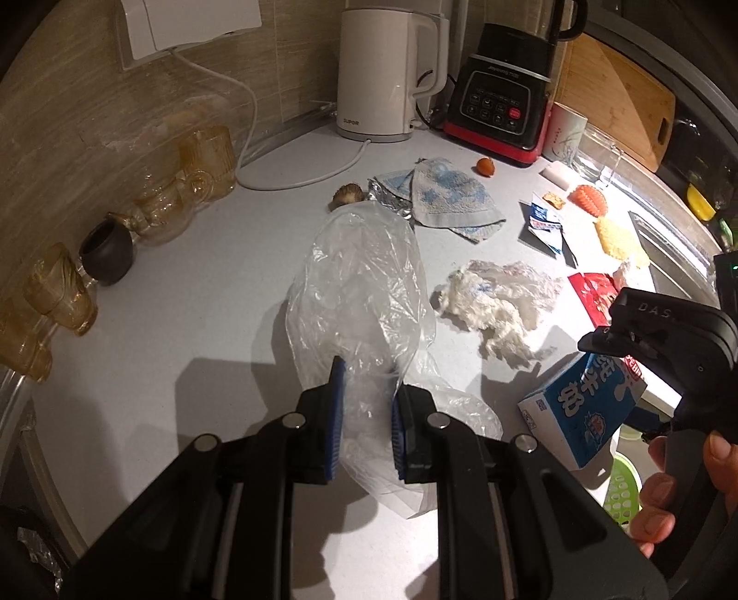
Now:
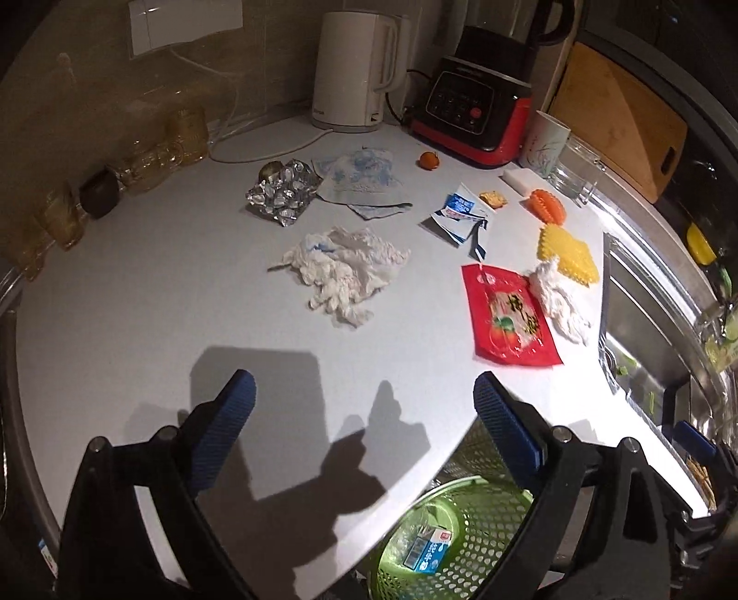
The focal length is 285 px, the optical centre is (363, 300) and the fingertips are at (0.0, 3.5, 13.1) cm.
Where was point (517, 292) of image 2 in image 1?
[611, 292]
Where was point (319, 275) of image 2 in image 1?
[486, 318]
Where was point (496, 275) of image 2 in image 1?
[595, 280]
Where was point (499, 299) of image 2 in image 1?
[605, 302]
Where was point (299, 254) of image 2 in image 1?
[458, 297]
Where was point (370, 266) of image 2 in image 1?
[537, 301]
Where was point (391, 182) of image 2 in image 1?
[486, 198]
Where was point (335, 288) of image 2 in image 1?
[514, 331]
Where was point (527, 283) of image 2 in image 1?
[612, 281]
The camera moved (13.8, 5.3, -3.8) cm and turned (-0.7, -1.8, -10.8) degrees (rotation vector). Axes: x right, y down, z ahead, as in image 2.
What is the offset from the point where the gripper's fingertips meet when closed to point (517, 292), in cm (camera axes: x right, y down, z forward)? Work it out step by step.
In image 1: (611, 292)
Lens distortion: too large to triangulate
Depth ~ 27.3 cm
Right of the camera ~ 16.5 cm
Down from the camera ~ -0.8 cm
From the fingertips = (right, down, depth) - fingertips = (16.5, -0.8, 27.3) - (0.0, 3.5, 13.1) = (16.5, -4.3, 14.2) cm
Between the fingers? no
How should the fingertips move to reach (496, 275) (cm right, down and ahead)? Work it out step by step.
In image 1: (595, 280)
Lens distortion: too large to triangulate
Depth ~ 28.2 cm
Right of the camera ~ 14.3 cm
Down from the camera ~ -2.7 cm
From the fingertips = (right, down, depth) - fingertips = (14.3, -2.7, 28.2) - (0.0, 3.5, 13.1) = (14.3, -6.2, 15.1) cm
Between the fingers? no
